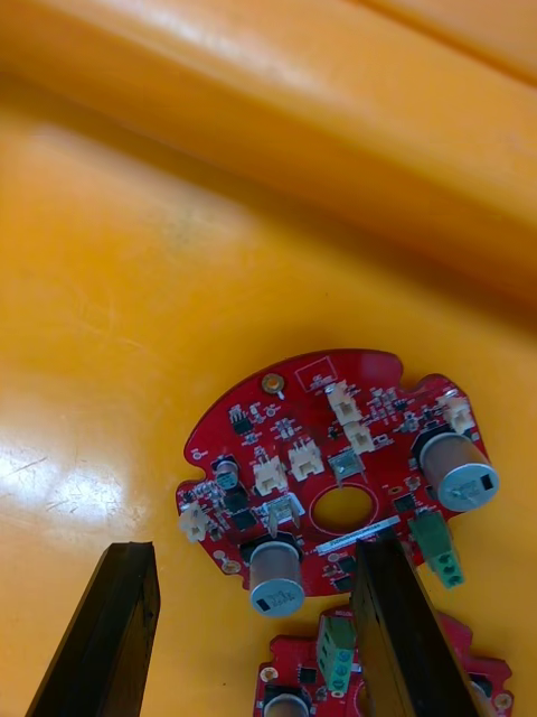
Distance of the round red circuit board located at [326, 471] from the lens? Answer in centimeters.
That's 12.8 centimetres.
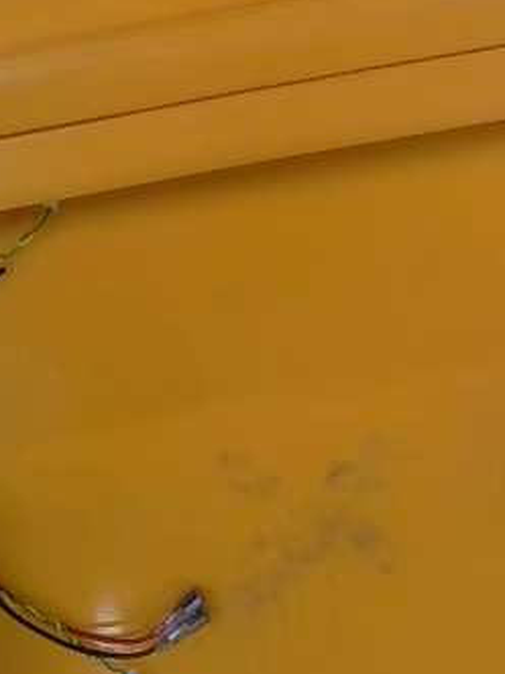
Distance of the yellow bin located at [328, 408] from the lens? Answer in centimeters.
That's 26.5 centimetres.
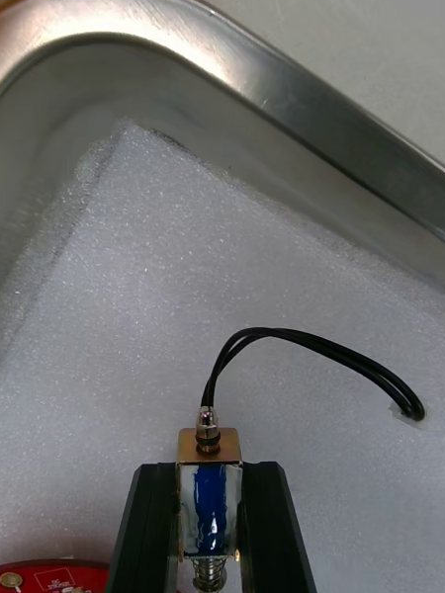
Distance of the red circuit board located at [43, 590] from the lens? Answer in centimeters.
That's 10.7 centimetres.
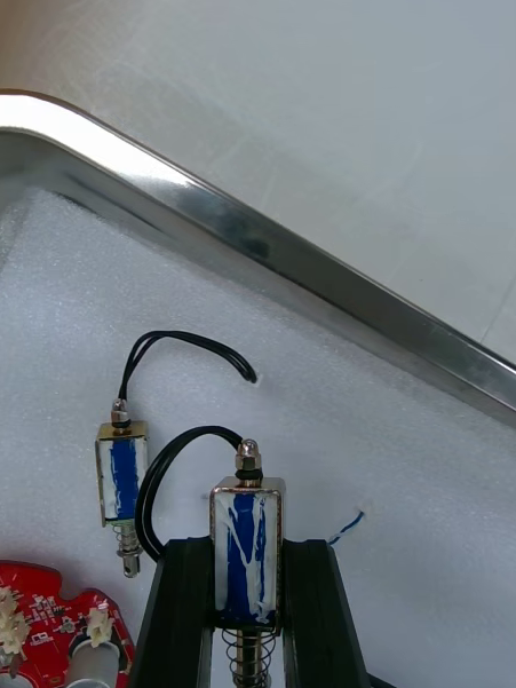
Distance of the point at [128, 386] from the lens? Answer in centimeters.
That's 15.2 centimetres.
